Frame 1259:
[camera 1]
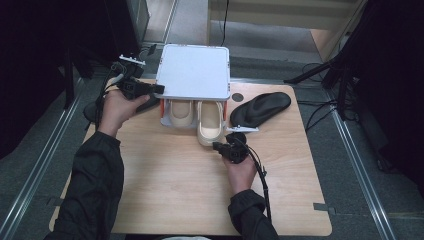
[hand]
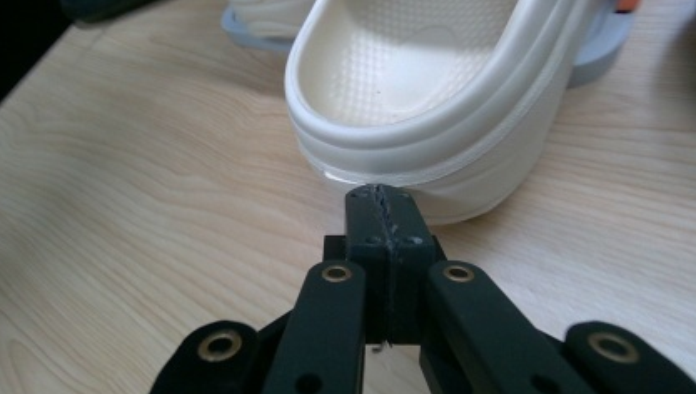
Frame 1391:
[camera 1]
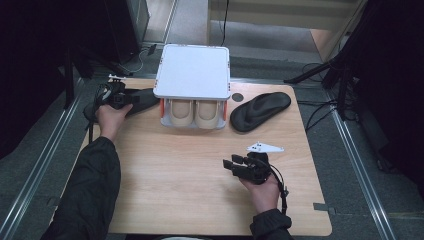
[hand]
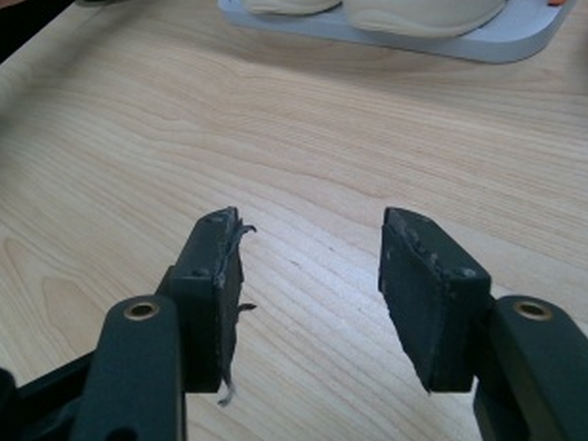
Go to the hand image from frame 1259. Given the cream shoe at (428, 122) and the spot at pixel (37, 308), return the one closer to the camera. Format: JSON {"result": "cream shoe at (428, 122)"}
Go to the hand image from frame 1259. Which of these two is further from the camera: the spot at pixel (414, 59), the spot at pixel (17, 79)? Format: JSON {"result": "spot at pixel (17, 79)"}
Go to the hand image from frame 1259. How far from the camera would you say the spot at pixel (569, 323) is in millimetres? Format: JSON {"result_mm": 115}
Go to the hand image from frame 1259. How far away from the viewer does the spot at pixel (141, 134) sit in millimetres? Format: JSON {"result_mm": 250}
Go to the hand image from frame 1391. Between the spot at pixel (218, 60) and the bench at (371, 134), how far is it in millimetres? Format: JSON {"result_mm": 147}
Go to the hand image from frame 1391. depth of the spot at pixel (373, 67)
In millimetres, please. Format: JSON {"result_mm": 244}
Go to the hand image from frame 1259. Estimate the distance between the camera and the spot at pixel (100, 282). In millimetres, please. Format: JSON {"result_mm": 199}
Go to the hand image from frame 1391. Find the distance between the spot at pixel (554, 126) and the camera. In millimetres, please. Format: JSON {"result_mm": 185}
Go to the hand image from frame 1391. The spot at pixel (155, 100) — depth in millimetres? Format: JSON {"result_mm": 299}
